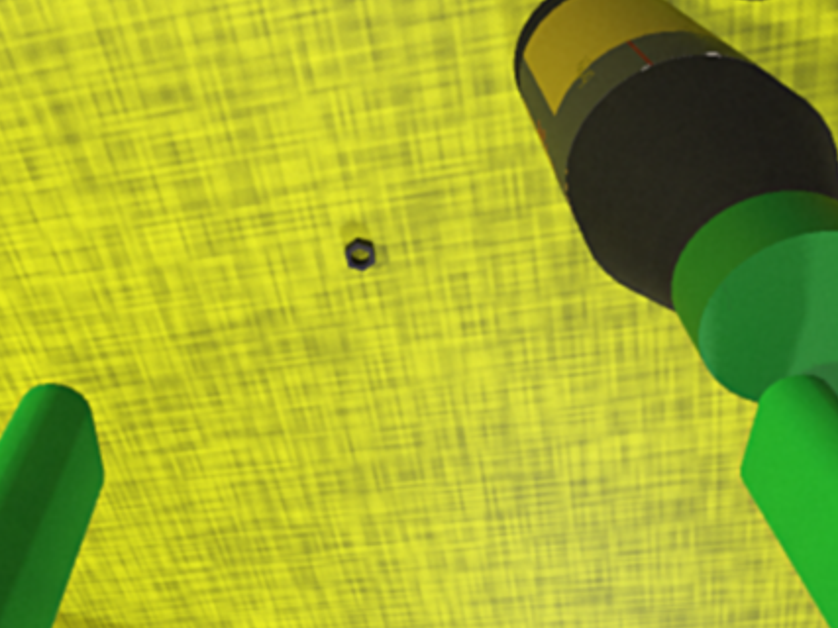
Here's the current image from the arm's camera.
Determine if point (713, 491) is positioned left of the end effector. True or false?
False
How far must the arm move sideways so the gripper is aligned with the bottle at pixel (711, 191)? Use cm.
4.7 centimeters to the right
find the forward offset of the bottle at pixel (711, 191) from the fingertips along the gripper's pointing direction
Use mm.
25 millimeters
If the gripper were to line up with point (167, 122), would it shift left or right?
Left
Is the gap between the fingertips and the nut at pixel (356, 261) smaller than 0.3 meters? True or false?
True
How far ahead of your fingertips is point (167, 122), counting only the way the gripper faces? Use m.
0.153 meters
